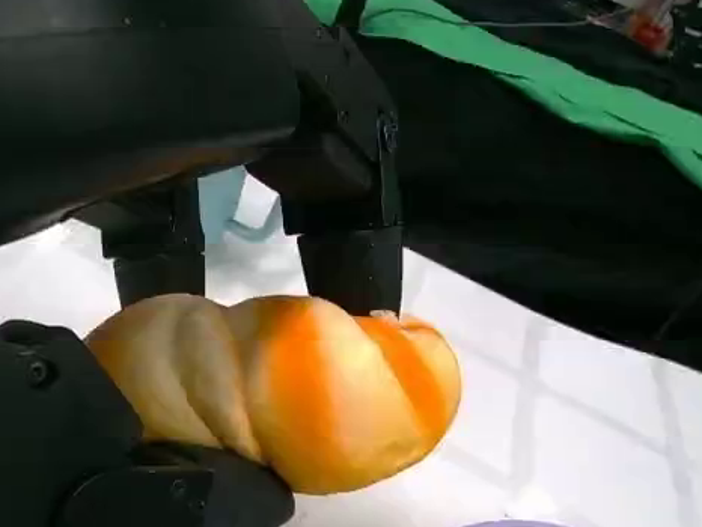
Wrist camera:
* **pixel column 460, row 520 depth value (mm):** 253
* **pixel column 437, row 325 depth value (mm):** 376
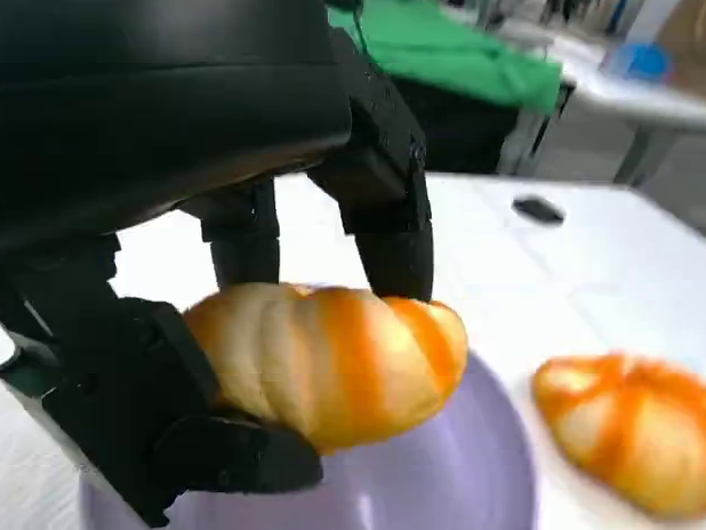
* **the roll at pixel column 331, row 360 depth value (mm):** 104
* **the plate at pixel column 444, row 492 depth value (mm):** 217
